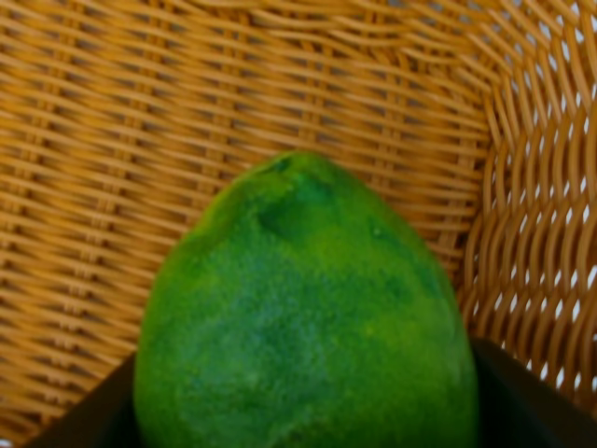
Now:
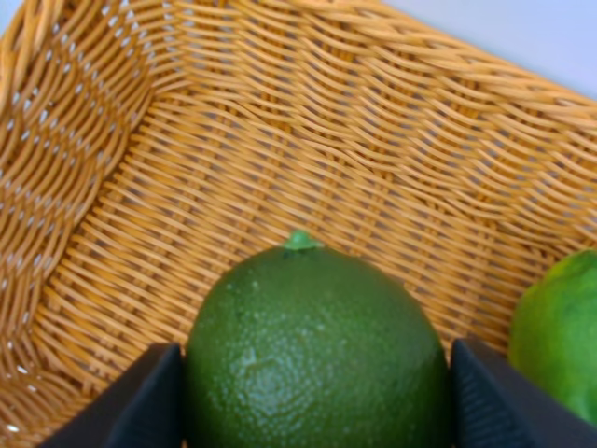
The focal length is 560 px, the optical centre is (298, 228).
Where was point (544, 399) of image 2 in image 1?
on the gripper
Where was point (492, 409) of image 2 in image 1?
on the gripper
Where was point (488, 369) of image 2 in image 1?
on the gripper
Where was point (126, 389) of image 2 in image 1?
on the gripper
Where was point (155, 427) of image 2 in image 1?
on the gripper
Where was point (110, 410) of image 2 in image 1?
on the gripper
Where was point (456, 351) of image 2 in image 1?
on the gripper
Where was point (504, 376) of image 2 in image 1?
on the gripper
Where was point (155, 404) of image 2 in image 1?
on the gripper
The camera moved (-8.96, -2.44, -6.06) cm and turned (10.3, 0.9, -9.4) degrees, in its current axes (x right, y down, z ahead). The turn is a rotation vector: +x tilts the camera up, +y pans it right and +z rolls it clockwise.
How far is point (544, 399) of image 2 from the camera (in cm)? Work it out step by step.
Same point in image 1: it moves with the camera, so can't triangulate
Estimated depth ≈ 9.1 cm
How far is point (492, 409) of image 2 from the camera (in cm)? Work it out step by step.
Same point in image 1: it moves with the camera, so can't triangulate
Estimated depth ≈ 9.5 cm
